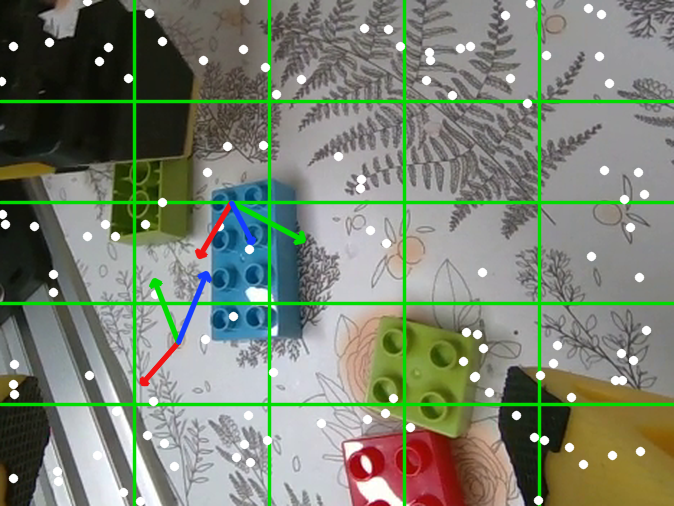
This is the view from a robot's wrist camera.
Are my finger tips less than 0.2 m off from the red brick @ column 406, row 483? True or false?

true

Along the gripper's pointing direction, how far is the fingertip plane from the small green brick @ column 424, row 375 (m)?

about 0.069 m

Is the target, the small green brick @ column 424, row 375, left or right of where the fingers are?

right

